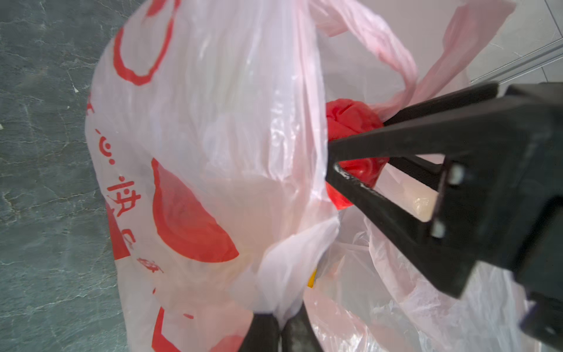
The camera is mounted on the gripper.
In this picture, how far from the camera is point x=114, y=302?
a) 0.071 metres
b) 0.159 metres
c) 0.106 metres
b)
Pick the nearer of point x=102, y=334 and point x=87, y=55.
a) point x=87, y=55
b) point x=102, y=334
b)
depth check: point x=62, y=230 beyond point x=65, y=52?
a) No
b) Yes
a)
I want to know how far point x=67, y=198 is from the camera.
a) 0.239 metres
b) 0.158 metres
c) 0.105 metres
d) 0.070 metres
b)
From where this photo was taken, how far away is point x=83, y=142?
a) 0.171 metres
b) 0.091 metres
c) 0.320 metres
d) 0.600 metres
a)
